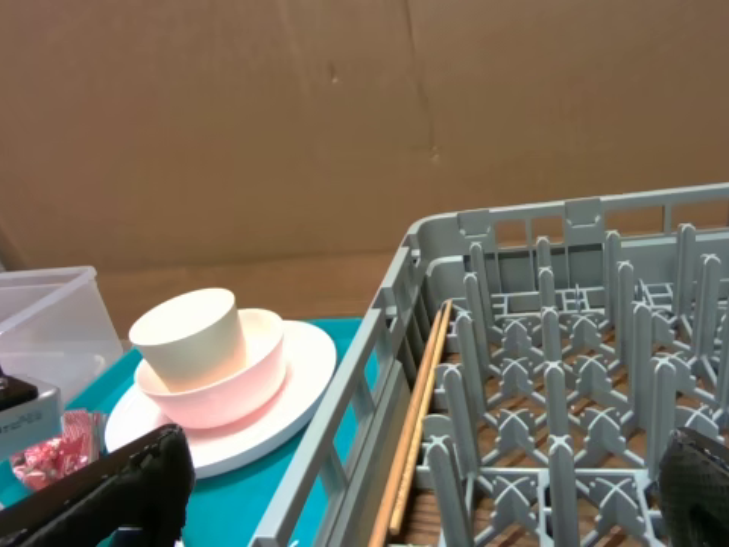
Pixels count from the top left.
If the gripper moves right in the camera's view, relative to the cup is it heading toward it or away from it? away from it
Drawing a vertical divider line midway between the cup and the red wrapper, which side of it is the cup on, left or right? right
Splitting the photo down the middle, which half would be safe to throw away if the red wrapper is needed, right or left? right
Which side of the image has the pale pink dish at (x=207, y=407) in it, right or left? left
